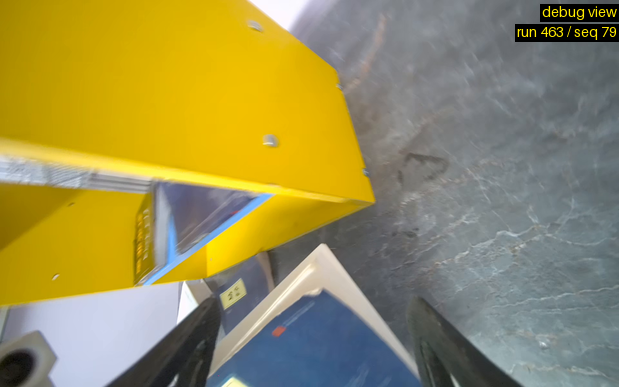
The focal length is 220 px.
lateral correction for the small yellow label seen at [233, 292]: left
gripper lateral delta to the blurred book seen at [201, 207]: 4.4 inches to the left
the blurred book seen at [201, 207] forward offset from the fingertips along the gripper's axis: 5.0 inches
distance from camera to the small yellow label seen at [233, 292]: 17.3 inches
